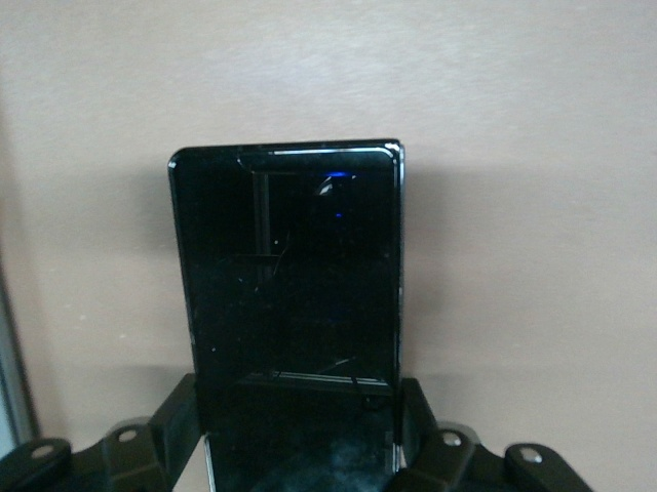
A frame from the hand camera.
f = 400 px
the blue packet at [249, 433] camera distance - no blue packet in this image
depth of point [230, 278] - 13.1 cm
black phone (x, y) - [288, 277]
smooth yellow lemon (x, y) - no smooth yellow lemon in this image
